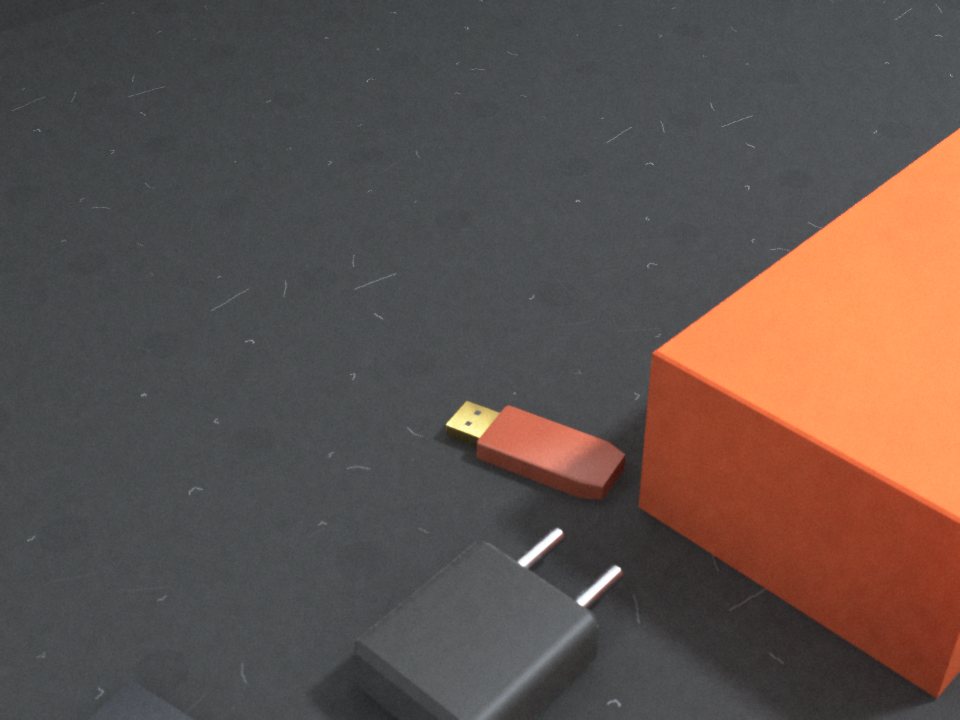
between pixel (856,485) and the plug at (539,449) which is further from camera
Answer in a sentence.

Between pixel (856,485) and the plug at (539,449), the greater distance from the camera belongs to the plug at (539,449).

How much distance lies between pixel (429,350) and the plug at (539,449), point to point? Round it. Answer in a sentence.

The distance from pixel (429,350) to the plug at (539,449) is 6 centimetres.

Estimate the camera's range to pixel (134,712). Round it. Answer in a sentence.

Pixel (134,712) appears at a camera distance of 30 centimetres.

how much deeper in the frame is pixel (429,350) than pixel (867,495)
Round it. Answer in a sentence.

Pixel (429,350) sits deeper in the scene than pixel (867,495), by 12 centimetres.

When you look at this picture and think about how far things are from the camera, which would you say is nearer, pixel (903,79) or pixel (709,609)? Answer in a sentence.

Of the two, pixel (903,79) and pixel (709,609), the one nearest the camera is pixel (709,609).

